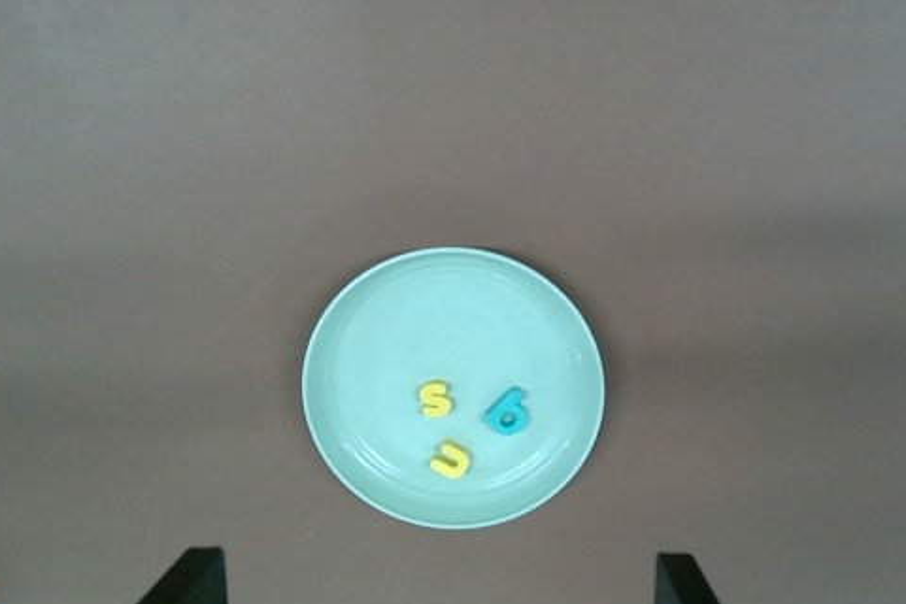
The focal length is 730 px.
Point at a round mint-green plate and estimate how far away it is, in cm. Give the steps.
Pixel: (459, 318)
Edges: (302, 387), (603, 387)
Size in pixels = 603 - 302 = 301 px
Real size ≈ 19.7 cm
Depth = focal length · real size / size in pixels = 730 · 19.7 / 301 = 47.8 cm
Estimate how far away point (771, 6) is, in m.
0.433
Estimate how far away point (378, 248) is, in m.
0.478
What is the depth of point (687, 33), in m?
0.438
